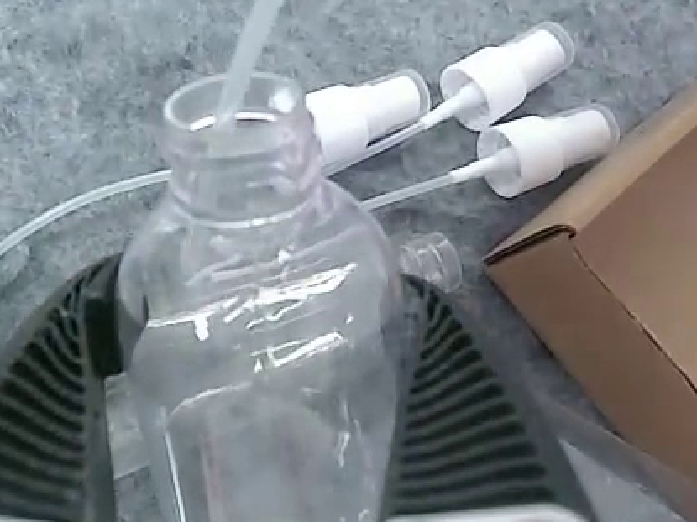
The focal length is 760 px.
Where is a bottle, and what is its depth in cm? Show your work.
Location: (259, 277)
Endpoints: (140, 322), (410, 322)
Span in pixels = 410 - 140 = 270 px
Physical span ≈ 4.4 cm
Distance = focal length × physical span / span in pixels = 760 × 4.4 / 270 = 12.4 cm
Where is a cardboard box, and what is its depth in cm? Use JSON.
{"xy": [667, 276], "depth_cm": 26.9}
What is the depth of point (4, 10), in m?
0.24
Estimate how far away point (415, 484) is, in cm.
8.8
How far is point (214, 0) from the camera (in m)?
0.26
